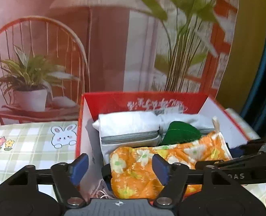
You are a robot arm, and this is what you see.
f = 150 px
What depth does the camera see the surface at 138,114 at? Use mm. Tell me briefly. Its depth is about 257 mm.
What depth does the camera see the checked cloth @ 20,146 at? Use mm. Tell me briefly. Its depth is about 302 mm.
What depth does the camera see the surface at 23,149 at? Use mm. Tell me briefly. Its depth is about 296 mm.
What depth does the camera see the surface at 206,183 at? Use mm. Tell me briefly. Its depth is about 69 mm.
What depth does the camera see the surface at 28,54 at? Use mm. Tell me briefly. Its depth is about 359 mm.
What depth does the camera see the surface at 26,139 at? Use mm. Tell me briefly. Its depth is about 326 mm.
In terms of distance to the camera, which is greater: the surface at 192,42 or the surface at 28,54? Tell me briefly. The farther one is the surface at 192,42.
